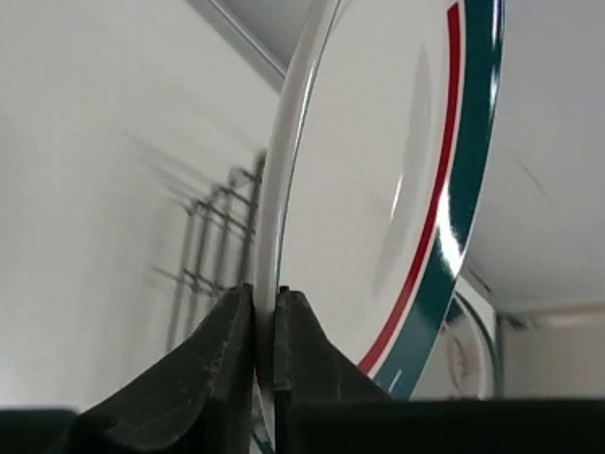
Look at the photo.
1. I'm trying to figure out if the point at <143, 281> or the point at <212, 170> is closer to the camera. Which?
The point at <143, 281>
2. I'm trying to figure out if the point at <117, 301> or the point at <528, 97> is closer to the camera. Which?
The point at <117, 301>
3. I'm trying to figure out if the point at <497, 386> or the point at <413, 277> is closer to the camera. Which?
The point at <413, 277>
